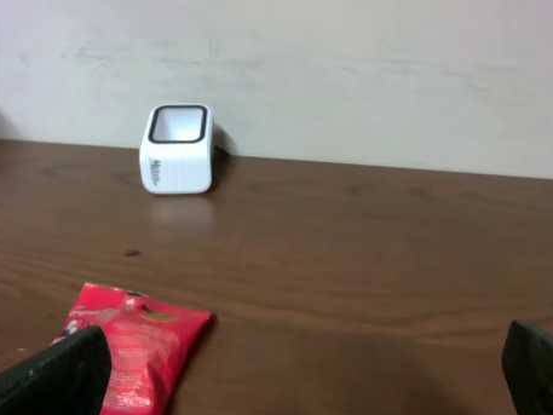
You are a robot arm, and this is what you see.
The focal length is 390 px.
### With the camera turning leftward, would whatever is at the centre of the current view leave the shot earlier or later than the red packet located at [151, 328]?
Earlier

### Where would you grab the red packet located at [151, 328], its left or right side, to pull it in toward the middle of the image?
Right

### If an ultrasonic sensor beside the lens pinged both, which echo would return last: the red packet located at [151, 328] or the white barcode scanner?
The white barcode scanner

### Would a depth camera at this viewpoint give the white barcode scanner a greater depth reading than the red packet located at [151, 328]?
Yes

